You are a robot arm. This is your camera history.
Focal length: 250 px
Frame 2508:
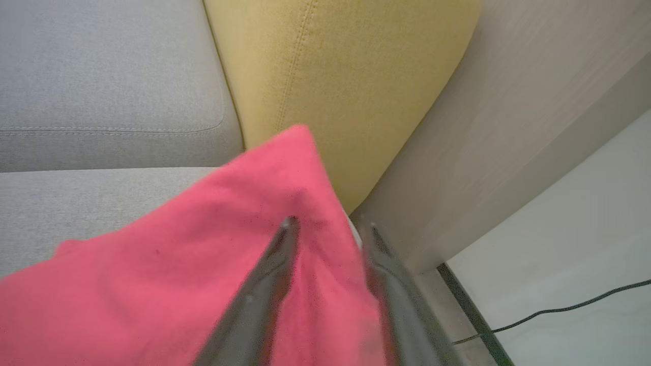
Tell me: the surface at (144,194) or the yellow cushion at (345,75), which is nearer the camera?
The surface at (144,194).
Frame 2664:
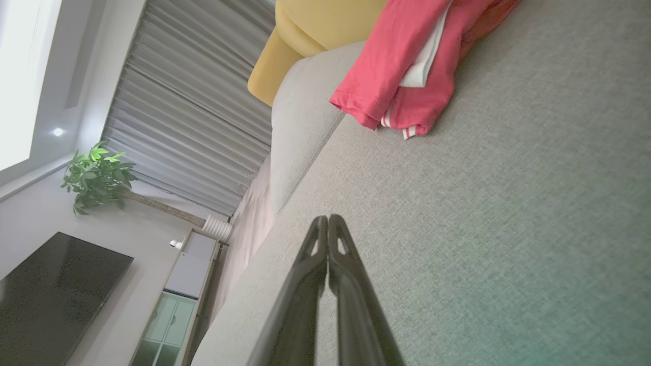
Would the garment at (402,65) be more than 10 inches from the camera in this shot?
No.
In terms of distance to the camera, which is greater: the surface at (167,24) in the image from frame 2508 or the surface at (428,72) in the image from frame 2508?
The surface at (167,24) in the image from frame 2508.
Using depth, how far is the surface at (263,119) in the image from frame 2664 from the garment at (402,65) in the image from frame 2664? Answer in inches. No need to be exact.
148 inches.
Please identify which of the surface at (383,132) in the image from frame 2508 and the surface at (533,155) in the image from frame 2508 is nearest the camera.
The surface at (533,155) in the image from frame 2508.
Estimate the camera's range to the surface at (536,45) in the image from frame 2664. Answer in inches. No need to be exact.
6 inches.
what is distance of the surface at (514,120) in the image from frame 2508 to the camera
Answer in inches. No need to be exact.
15 inches.
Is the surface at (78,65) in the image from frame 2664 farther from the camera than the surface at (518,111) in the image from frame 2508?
Yes.
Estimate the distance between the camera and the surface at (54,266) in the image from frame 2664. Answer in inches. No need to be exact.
82 inches.
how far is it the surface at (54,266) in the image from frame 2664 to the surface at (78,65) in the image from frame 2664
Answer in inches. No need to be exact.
92 inches.
